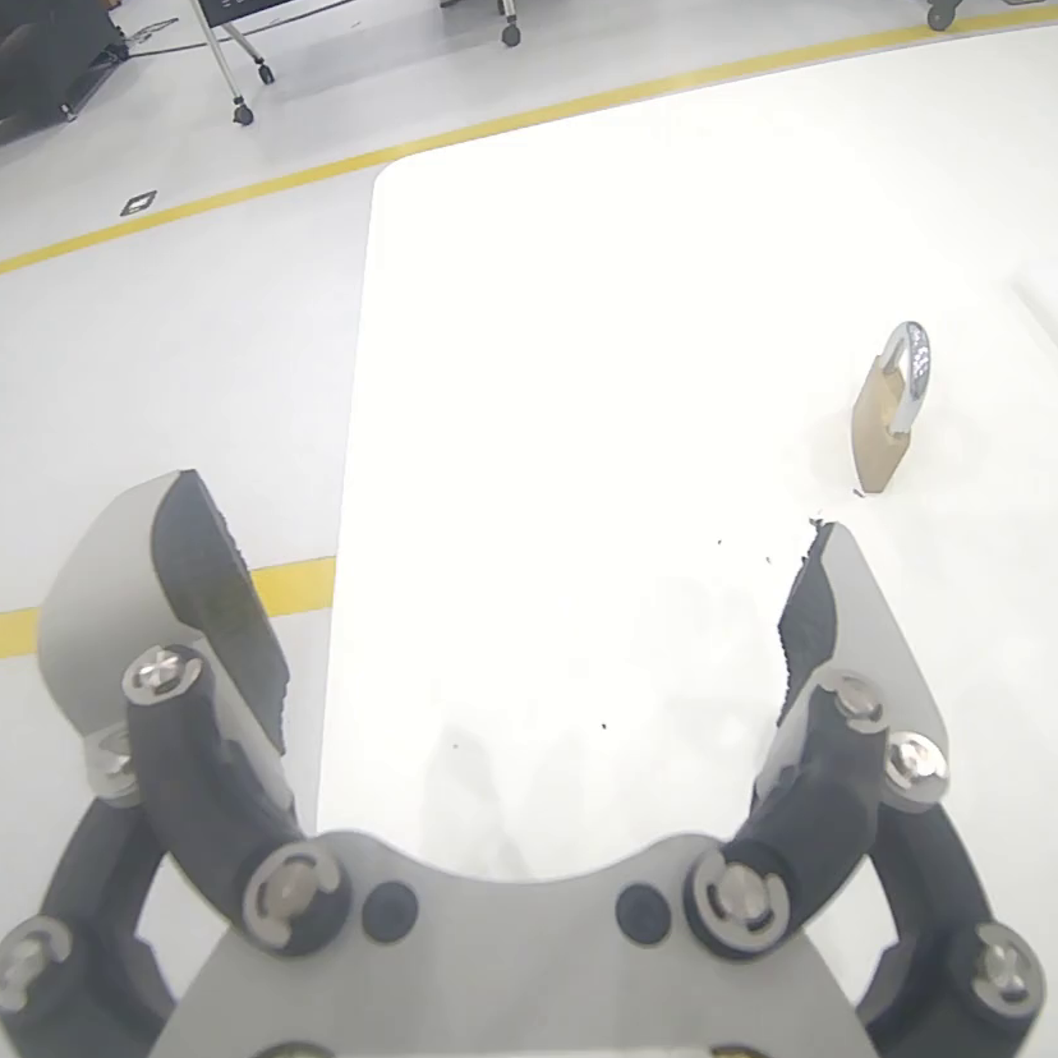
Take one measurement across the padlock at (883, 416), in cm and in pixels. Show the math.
Physical size ≈ 6.8 cm
Edge pixels: (860, 490), (914, 322)
Size in pixels = √((914 - 860)² + (490 - 322)²) = 176 px
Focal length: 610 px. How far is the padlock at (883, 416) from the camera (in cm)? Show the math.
Depth = focal length × physical size / size in pixels = 610 × 6.8 / 176 = 23.6 cm
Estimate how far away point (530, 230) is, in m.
0.38
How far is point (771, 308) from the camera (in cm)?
31.0
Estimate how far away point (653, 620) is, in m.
0.24
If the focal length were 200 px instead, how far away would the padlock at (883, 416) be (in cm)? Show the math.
Depth = focal length × physical size / size in pixels = 200 × 6.8 / 176 = 7.7 cm
